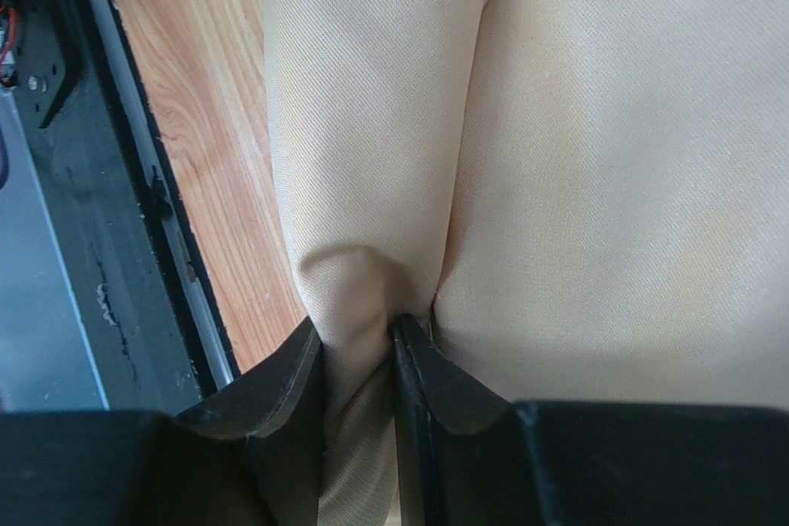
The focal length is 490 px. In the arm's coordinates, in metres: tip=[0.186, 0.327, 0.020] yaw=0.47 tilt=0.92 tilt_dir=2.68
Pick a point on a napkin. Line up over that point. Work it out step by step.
Napkin: pixel (621, 170)
Going straight down, the gripper lands at: (382, 316)
Gap right in the image ≈ 0.068 m
Gap up in the image ≈ 0.045 m
Image right, in the arm's axes = (cos(yaw), sin(yaw)) = (cos(0.47), sin(0.47)) = (0.892, 0.453)
Image up, in the arm's axes = (-sin(yaw), cos(yaw)) = (-0.453, 0.892)
Move = gap right · image right + gap up · image up = 0.068 · (0.892, 0.453) + 0.045 · (-0.453, 0.892) = (0.040, 0.071) m
Target = tip + move = (0.186, 0.327) + (0.040, 0.071) = (0.226, 0.398) m
Length of the move = √(0.040² + 0.071²) = 0.081 m
Already lined up (within 0.02 m)? 0.081 ≥ 0.02, so no
